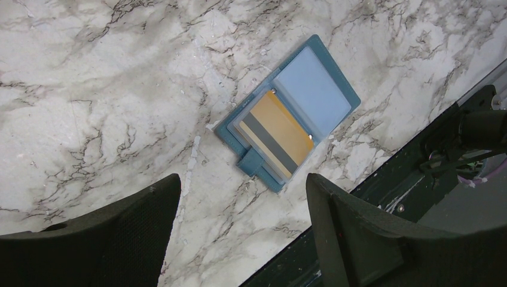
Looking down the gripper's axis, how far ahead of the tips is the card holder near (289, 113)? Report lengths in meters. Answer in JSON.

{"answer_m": 0.131}

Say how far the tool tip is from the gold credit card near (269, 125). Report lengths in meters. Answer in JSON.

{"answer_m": 0.136}

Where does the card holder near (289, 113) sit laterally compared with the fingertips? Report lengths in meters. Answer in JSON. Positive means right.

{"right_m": 0.046}

